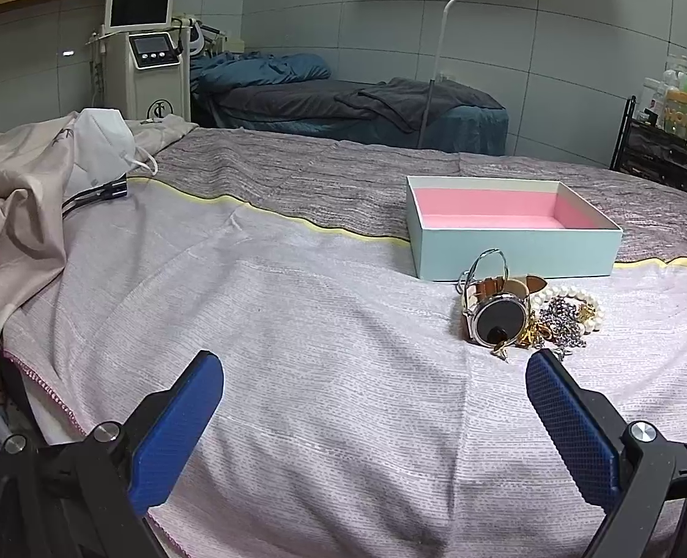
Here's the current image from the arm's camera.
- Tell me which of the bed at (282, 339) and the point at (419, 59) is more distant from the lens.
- the point at (419, 59)
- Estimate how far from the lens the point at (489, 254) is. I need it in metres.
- 0.295 m
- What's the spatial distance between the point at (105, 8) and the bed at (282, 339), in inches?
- 67.7 in
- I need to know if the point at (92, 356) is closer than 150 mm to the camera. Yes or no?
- no
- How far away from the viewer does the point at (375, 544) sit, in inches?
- 6.1 in
